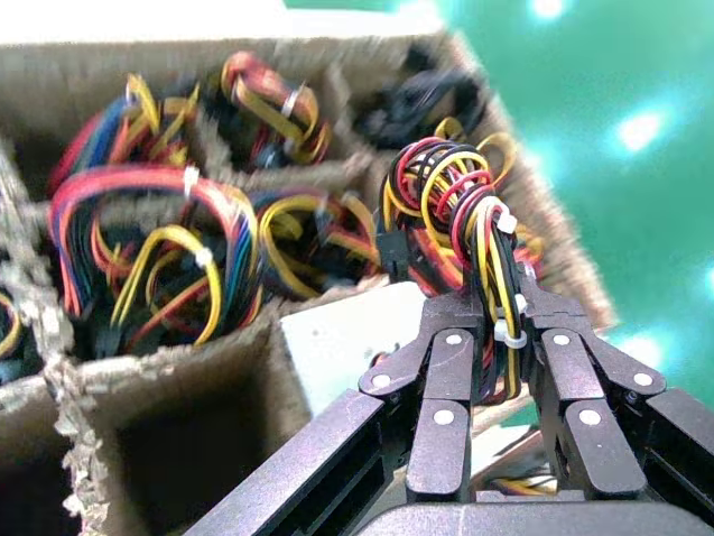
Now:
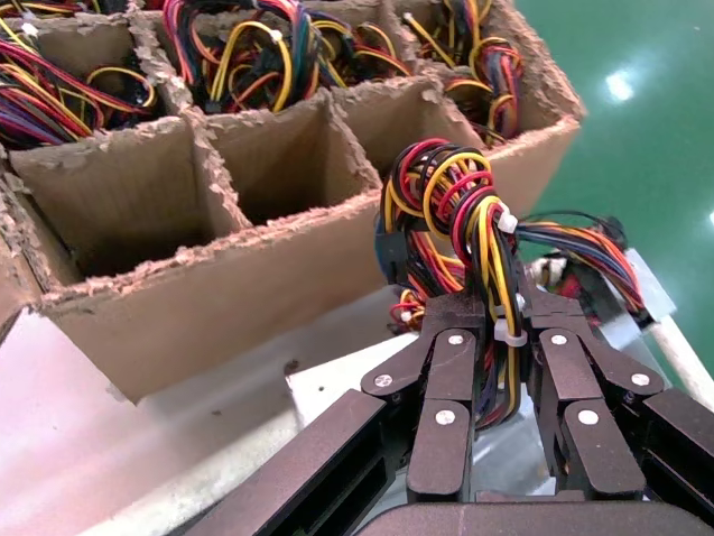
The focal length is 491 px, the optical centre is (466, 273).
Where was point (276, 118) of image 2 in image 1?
[195, 356]
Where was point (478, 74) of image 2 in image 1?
hidden
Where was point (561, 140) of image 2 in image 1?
hidden
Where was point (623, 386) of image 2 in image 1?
on the gripper
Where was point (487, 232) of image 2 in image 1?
moved
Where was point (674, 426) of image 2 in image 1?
on the gripper
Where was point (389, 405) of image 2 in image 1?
on the gripper
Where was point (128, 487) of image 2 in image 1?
out of view
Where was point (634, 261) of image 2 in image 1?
hidden
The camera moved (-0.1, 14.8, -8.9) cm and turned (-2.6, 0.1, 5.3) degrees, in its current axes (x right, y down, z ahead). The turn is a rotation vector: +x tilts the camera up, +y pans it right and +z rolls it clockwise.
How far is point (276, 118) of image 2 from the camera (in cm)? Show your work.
In image 1: (195, 356)
Lens distortion: small
Corrected for the turn = (195, 356) rotated by (2.6, -0.1, -5.3) degrees = (204, 358)
Disparity in y = 358 - 118 = 240 px
Pixels from centre = 358 - 273 = 85 px
Depth = (focal length * move down - pixels from centre * move ahead) / disparity = (491 * 14.8 - 85 * (-8.9)) / 240 = (7266.8 - (-756.5)) / 240 = 8023.3 / 240 = 33.4 cm
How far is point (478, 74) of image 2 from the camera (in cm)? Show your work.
In image 1: hidden, so can't triangulate
Depth: about 41.6 cm
